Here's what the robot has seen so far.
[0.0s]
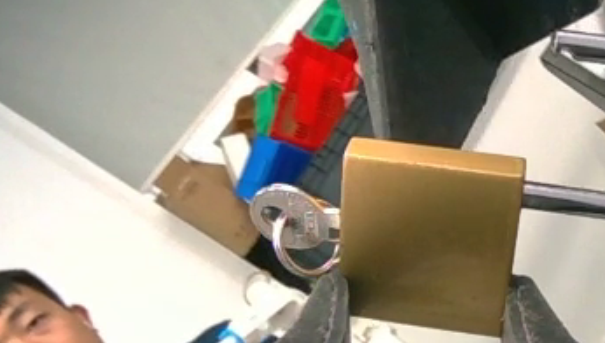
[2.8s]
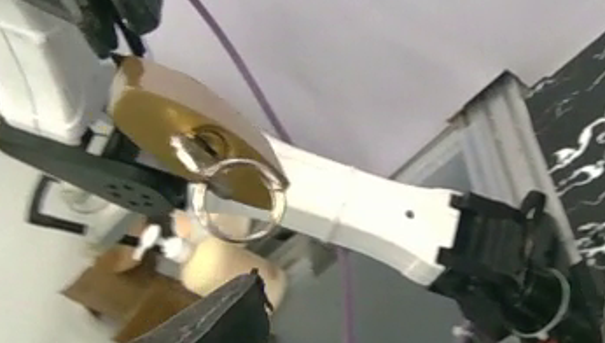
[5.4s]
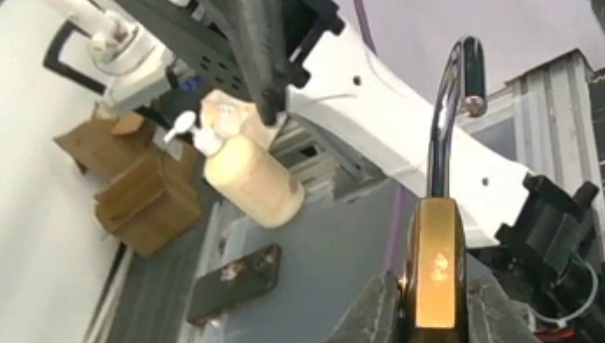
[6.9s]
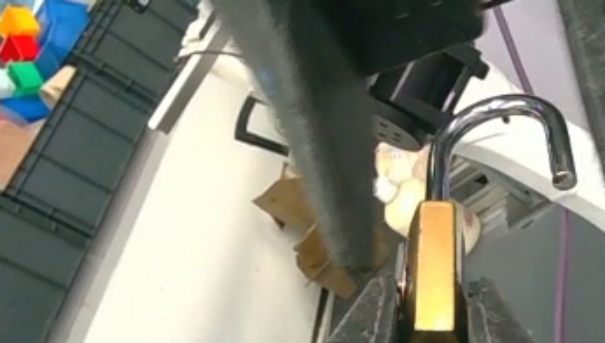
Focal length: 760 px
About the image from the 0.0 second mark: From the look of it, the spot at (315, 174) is 2.39 m from the camera.
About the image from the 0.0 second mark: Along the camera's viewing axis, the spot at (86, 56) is 2.66 m out.
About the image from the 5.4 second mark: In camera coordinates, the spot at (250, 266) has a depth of 0.99 m.
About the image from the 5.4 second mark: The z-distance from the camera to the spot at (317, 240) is 0.96 m.
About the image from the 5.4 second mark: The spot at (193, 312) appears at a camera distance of 1.02 m.
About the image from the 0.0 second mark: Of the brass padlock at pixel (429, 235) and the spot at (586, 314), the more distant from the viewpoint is the spot at (586, 314).
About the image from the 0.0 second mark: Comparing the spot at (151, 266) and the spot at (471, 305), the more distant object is the spot at (151, 266).
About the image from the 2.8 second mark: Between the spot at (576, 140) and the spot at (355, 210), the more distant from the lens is the spot at (576, 140).
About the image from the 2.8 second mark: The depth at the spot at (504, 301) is 0.57 m.
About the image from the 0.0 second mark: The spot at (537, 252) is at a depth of 2.56 m.
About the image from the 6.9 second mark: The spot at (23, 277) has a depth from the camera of 2.32 m.
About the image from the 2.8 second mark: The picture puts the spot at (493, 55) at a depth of 0.84 m.
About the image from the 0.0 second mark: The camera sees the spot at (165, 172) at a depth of 2.36 m.
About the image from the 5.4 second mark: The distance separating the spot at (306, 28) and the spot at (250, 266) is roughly 0.53 m.
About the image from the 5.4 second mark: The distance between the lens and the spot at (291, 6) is 0.50 m.
